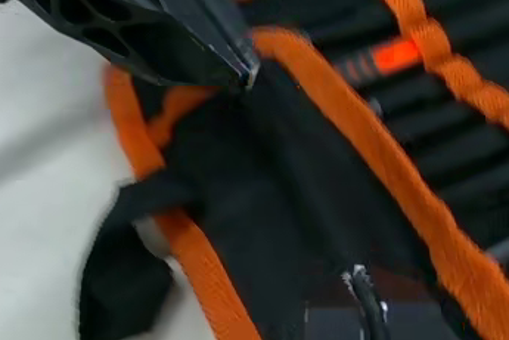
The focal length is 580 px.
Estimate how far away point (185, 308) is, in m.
0.139
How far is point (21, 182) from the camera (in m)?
0.161
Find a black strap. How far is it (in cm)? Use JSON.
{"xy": [124, 281], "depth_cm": 13.5}
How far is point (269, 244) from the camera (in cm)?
14.2
